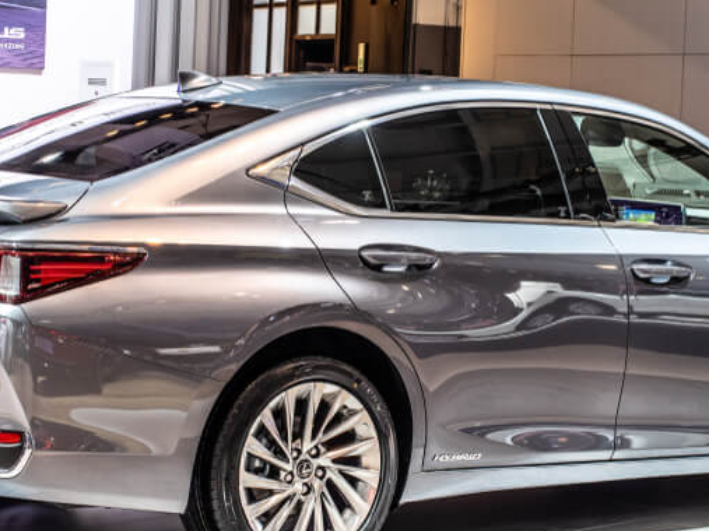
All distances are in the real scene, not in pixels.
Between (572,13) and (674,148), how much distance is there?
1335cm

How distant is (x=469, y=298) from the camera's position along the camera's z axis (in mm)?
4734

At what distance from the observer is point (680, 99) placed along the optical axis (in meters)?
16.9

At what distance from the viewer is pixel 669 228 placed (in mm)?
5279

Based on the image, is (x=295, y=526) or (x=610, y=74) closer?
(x=295, y=526)

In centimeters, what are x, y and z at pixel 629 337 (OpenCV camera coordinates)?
(84, 22, 507)

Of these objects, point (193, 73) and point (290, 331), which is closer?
point (290, 331)

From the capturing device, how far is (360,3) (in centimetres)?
2170

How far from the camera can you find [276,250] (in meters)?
4.40

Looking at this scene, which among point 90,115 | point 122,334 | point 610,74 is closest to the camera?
point 122,334

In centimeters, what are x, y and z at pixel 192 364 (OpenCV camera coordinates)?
(-41, 25, 422)

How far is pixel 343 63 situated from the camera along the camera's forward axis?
876 inches

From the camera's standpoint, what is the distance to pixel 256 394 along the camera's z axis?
14.3ft

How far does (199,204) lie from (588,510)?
213cm

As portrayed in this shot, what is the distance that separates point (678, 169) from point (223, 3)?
5.54 m

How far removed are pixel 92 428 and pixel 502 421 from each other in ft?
4.21

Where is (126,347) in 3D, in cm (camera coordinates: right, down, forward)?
(-57, 20, 414)

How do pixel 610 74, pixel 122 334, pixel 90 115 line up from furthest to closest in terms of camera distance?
pixel 610 74
pixel 90 115
pixel 122 334

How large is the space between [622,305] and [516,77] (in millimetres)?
14690

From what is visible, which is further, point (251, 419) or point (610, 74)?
point (610, 74)

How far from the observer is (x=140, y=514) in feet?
17.6

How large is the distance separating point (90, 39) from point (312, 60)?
46.2ft

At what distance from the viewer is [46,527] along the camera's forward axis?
16.8ft
